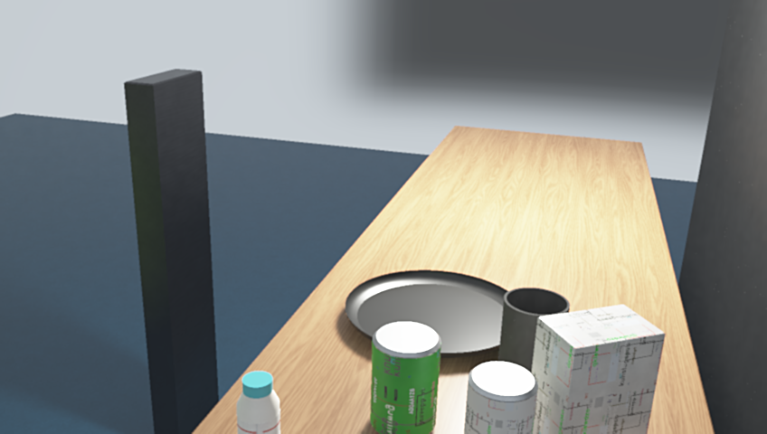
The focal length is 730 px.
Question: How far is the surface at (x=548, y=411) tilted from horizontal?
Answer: 90°.

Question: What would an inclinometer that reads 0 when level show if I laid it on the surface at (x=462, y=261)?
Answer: 0°.

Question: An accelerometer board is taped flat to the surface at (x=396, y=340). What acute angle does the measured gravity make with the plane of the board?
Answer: 90°.

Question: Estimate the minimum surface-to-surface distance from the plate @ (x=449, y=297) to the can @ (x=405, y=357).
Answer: 90 mm.

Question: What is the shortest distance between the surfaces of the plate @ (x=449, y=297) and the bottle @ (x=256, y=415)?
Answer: 223 mm.

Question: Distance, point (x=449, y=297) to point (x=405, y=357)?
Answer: 377 mm.

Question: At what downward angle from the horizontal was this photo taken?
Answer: 20°.

